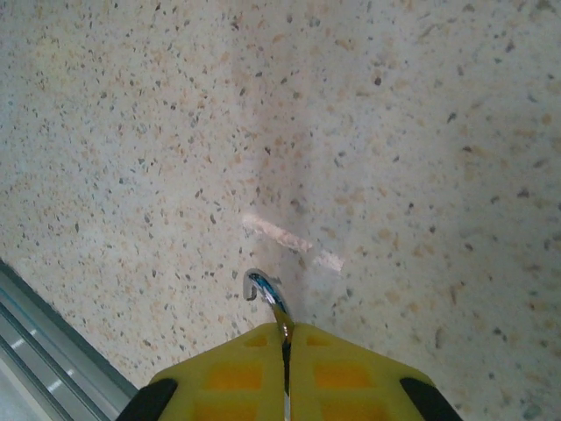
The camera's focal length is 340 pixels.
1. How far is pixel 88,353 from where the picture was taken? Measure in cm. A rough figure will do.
20 cm
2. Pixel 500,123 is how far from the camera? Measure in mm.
82 mm
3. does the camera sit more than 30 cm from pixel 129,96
nope
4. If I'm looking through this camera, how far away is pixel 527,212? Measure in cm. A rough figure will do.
8 cm
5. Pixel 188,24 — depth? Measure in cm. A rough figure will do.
13 cm
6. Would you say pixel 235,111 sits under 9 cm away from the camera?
nope
